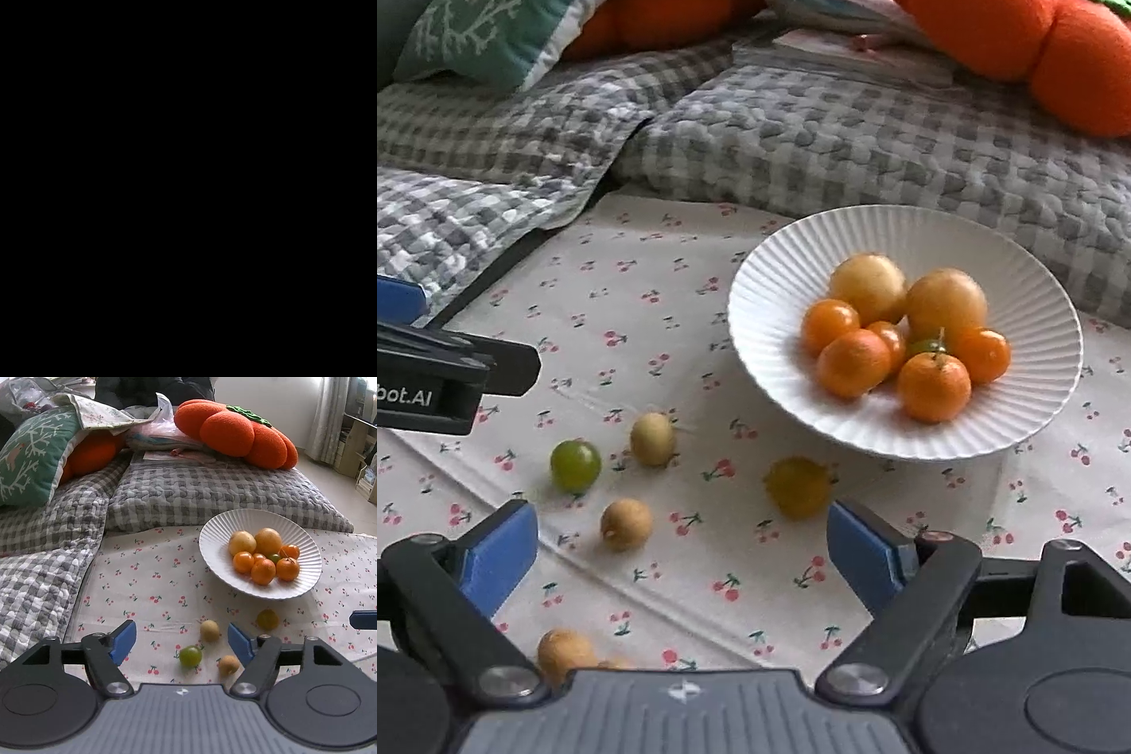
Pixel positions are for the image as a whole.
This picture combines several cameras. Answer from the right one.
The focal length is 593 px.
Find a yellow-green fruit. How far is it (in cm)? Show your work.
Pixel: (796, 487)
Edges: (786, 457), (815, 516)
Span in pixels = √((815 - 786)² + (516 - 457)²) = 66 px
Actual span ≈ 3.3 cm
Depth = focal length × actual span / span in pixels = 593 × 3.3 / 66 = 29.6 cm
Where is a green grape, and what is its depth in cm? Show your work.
Pixel: (576, 465)
Edges: (576, 440), (576, 496)
Span in pixels = 496 - 440 = 56 px
Actual span ≈ 3.1 cm
Depth = focal length × actual span / span in pixels = 593 × 3.1 / 56 = 32.8 cm
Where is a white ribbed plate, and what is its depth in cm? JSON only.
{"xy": [1045, 341], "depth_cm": 29.7}
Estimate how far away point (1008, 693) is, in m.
0.050
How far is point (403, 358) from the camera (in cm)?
12.7
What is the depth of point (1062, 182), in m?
0.355
